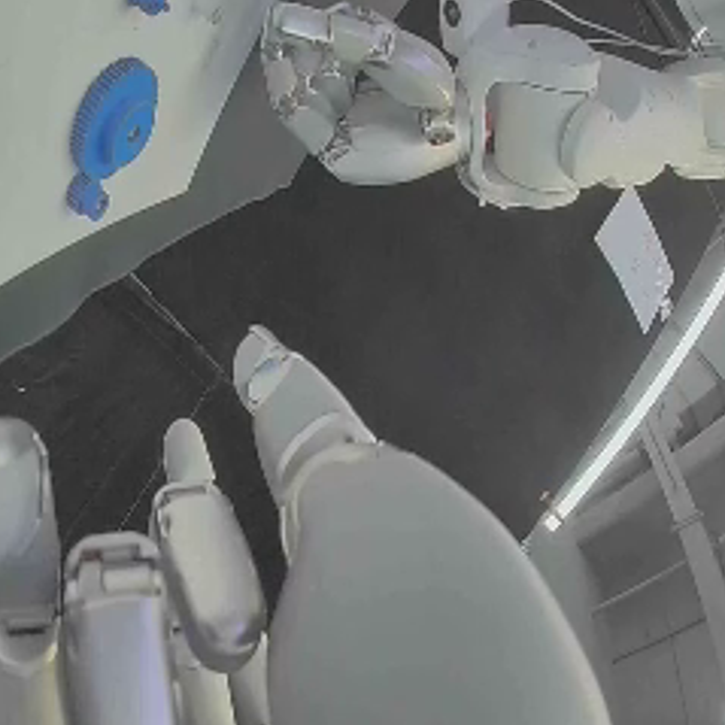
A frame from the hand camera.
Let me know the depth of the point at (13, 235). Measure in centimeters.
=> 17.2
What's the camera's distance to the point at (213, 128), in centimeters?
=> 34.2
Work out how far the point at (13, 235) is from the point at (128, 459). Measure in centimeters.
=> 62.0
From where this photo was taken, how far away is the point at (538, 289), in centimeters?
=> 100.8
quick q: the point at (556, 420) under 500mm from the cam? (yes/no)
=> No
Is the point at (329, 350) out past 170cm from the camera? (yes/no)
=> No
